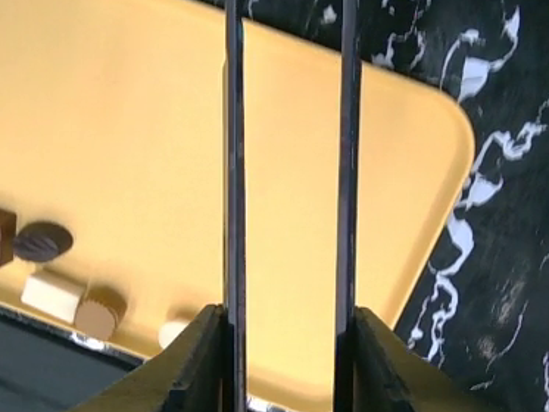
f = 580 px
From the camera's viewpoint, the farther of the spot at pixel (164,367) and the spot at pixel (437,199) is the spot at pixel (437,199).
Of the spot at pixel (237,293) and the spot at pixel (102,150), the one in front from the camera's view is the spot at pixel (237,293).
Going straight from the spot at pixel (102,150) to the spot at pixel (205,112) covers 3 in.
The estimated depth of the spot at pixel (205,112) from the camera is 13 in.
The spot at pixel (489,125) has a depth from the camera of 12 in.
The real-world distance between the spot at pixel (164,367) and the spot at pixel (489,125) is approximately 10 in.
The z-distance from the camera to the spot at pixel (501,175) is 12 in.
